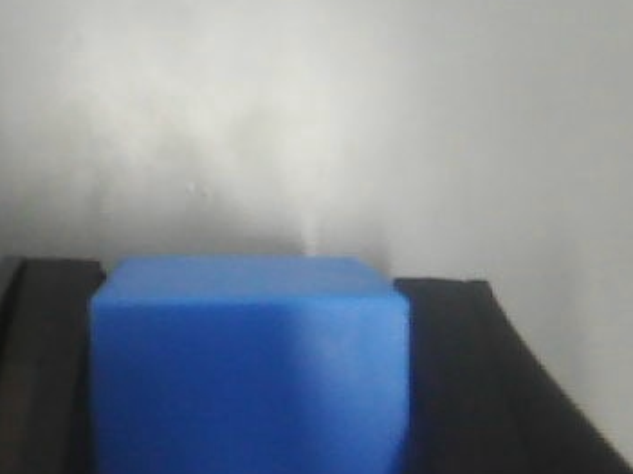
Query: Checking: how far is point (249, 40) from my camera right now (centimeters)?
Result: Its depth is about 15.1 centimeters.
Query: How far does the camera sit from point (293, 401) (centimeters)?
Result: Point (293, 401) sits about 9.4 centimeters away.
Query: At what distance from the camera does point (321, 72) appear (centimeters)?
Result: 15.1 centimeters from the camera.
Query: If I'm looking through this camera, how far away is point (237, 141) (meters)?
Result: It's about 0.154 meters away.
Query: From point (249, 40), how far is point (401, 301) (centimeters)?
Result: I get 7.2 centimeters.
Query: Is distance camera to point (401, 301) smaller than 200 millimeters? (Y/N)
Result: Y
